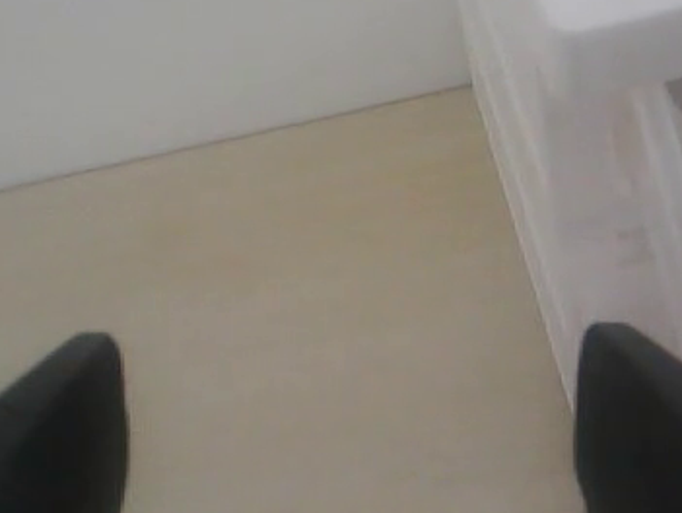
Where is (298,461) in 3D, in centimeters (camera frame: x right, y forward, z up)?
(-1.8, 42.4, -8.8)

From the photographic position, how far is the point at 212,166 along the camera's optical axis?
1.821 feet

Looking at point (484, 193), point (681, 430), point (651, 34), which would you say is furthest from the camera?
point (484, 193)

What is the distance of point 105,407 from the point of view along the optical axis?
112 mm

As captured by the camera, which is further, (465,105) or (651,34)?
(465,105)

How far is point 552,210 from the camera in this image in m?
0.261

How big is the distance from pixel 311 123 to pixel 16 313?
0.633 ft

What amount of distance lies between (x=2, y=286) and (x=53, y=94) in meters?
0.109

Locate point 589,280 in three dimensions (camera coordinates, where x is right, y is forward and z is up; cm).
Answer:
(7.1, 27.3, -0.7)

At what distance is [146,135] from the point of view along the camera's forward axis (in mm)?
553

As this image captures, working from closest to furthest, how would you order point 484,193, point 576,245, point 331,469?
1. point 576,245
2. point 331,469
3. point 484,193

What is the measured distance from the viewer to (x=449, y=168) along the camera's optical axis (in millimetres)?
511

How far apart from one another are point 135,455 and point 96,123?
7.77 inches

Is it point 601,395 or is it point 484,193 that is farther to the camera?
point 484,193

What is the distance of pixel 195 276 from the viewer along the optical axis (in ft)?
1.654

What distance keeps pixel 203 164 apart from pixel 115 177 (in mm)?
54

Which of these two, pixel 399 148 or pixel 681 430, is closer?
pixel 681 430

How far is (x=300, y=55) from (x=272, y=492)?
231 mm

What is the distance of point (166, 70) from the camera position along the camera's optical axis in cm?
51.7

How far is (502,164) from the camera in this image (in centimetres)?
44.1

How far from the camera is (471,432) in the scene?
1.354 ft

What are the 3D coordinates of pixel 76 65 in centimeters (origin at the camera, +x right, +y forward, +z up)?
(-14.2, 50.9, 10.3)

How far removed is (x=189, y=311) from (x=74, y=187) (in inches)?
5.30
